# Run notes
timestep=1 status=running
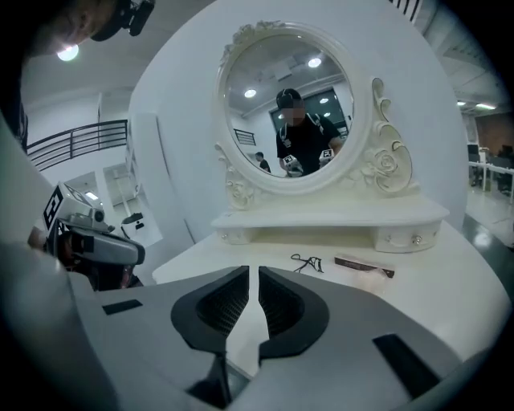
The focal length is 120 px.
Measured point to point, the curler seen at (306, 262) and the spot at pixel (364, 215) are 17.7 centimeters apart.
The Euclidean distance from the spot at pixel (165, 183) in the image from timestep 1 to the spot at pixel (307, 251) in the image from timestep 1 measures 114.4 centimeters.
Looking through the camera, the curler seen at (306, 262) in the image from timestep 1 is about 26.9 centimeters away.
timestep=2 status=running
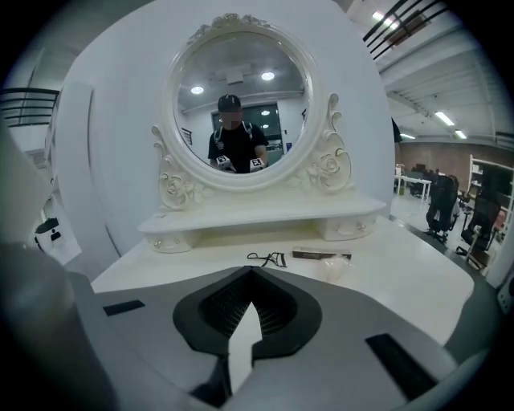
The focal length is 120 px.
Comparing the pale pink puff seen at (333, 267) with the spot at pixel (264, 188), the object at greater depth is the spot at pixel (264, 188).
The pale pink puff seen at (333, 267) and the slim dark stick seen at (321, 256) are 4.5 centimeters apart.
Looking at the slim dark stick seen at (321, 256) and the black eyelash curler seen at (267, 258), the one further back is the black eyelash curler.
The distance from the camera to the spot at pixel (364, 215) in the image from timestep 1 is 21.8 centimeters.
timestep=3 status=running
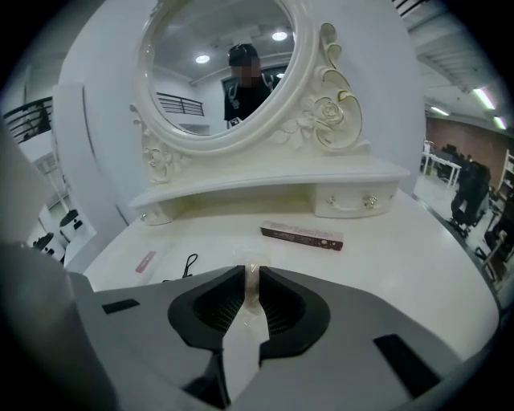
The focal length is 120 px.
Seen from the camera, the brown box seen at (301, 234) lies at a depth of 17.0 centimeters.
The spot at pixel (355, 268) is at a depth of 11.8 centimeters.
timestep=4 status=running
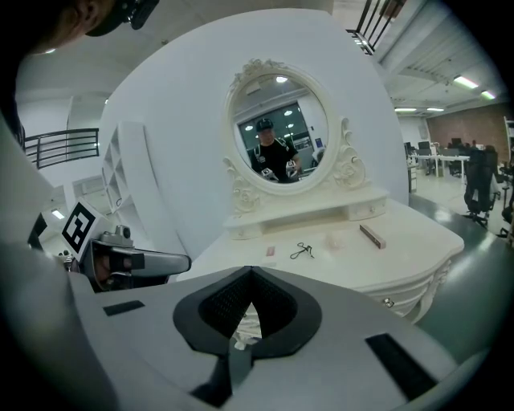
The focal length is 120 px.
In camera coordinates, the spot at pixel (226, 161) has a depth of 60.1 centimeters.
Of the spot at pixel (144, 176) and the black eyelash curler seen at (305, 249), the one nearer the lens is the black eyelash curler seen at (305, 249).
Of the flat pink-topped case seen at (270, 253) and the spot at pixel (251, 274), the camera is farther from the flat pink-topped case seen at (270, 253).
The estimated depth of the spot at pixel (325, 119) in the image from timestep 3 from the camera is 20.3 centimeters.
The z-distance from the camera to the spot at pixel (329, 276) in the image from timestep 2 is 18.9 centimeters.
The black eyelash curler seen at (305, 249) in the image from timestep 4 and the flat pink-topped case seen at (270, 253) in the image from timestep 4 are 11.5 centimeters apart.
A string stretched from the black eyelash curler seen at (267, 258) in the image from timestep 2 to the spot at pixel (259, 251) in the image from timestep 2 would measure 3.7 centimeters.
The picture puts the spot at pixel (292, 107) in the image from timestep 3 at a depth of 20.7 centimeters.
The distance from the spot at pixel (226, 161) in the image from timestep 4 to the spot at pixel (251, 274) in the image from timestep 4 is 59.8 centimeters.
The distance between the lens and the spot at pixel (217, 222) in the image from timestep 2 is 28.6 centimeters.
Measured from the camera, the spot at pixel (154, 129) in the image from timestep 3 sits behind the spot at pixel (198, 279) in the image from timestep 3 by 19.4 centimeters.
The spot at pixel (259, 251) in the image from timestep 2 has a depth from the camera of 30.0 centimeters.
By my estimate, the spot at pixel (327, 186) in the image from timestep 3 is 17.8 centimeters from the camera.
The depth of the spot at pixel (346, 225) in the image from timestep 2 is 26.2 centimeters.
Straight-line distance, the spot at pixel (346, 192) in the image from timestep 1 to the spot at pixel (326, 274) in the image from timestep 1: 22.9 centimeters.
